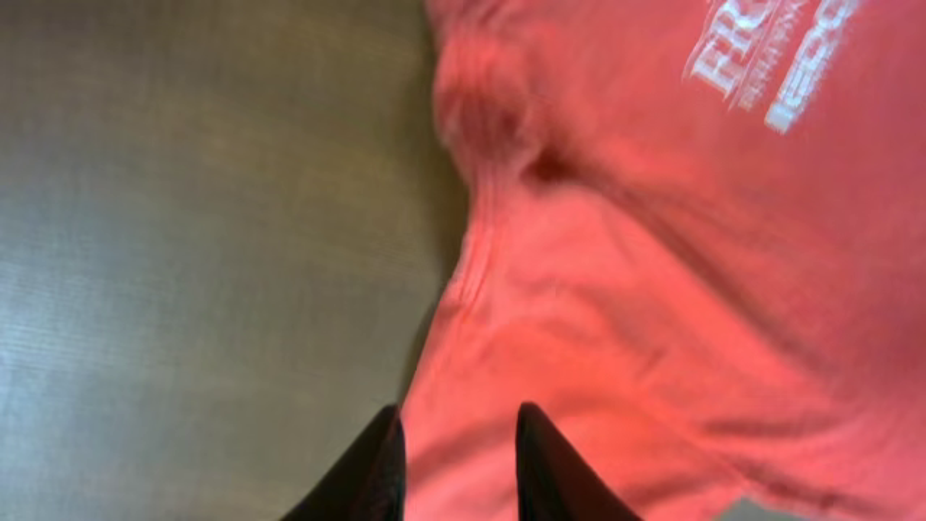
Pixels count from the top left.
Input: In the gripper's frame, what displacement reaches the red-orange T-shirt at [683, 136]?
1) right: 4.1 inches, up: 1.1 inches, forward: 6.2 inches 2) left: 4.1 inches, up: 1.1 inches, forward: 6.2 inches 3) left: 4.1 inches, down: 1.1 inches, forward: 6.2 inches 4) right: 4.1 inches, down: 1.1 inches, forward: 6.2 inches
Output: 1) right: 4.1 inches, up: 1.1 inches, forward: 6.2 inches
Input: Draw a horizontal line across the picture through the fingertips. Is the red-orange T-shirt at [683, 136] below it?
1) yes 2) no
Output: 2) no
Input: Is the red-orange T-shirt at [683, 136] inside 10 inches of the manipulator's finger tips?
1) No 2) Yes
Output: 2) Yes
